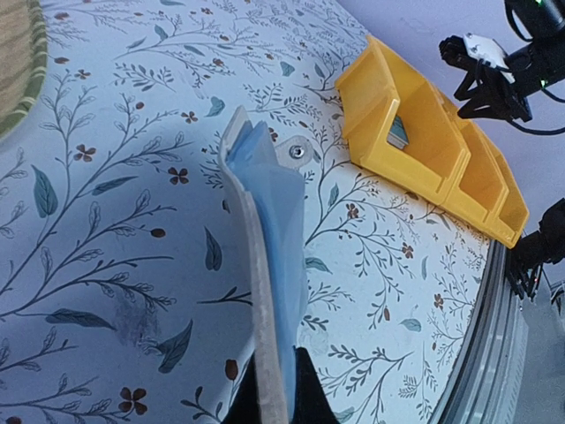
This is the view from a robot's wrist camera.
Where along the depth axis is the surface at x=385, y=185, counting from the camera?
around 30.3cm
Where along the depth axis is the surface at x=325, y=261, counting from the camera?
around 21.1cm
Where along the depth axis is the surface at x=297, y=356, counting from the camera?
around 8.3cm
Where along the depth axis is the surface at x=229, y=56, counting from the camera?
around 27.4cm
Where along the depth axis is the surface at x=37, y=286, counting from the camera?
around 11.0cm
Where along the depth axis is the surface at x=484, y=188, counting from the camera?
around 35.3cm
